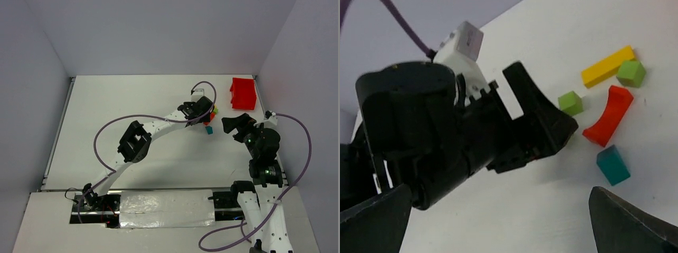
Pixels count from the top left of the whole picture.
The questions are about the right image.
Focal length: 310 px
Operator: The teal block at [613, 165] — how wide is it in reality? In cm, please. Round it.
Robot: 3
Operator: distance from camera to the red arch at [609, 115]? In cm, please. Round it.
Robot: 40
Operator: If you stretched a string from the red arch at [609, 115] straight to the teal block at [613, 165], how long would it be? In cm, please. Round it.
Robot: 7
